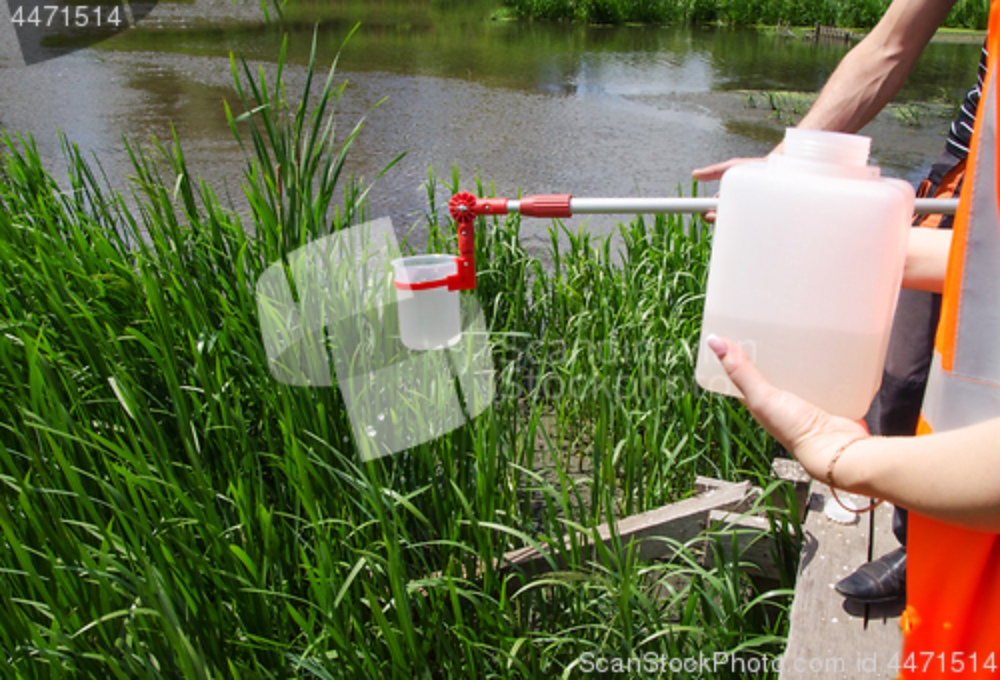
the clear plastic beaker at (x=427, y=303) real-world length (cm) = 13
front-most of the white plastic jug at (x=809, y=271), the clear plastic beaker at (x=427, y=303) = white plastic jug
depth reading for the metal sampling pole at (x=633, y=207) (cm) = 111
